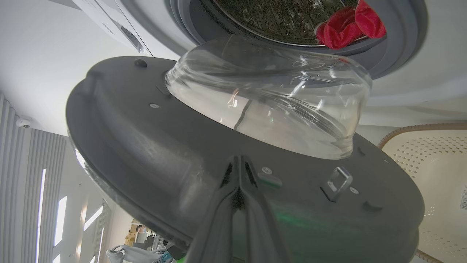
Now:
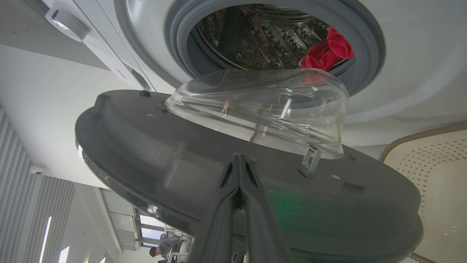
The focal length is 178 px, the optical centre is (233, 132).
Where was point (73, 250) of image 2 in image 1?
[71, 200]
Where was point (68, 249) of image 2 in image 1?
[66, 199]
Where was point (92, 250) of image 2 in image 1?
[90, 198]
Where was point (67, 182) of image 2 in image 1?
[58, 136]
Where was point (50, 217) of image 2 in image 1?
[44, 169]
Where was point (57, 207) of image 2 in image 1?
[50, 160]
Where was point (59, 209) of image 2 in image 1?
[53, 161]
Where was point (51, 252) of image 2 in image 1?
[50, 203]
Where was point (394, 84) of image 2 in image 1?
[422, 76]
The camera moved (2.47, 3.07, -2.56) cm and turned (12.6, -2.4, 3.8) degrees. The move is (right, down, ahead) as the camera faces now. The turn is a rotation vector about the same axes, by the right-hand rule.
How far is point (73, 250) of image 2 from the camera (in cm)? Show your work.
Same point in image 1: (71, 200)
Lens distortion: too large to triangulate
Estimated depth ≈ 245.6 cm
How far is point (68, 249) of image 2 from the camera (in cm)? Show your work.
Same point in image 1: (66, 199)
Lens distortion: too large to triangulate
Estimated depth ≈ 236.9 cm
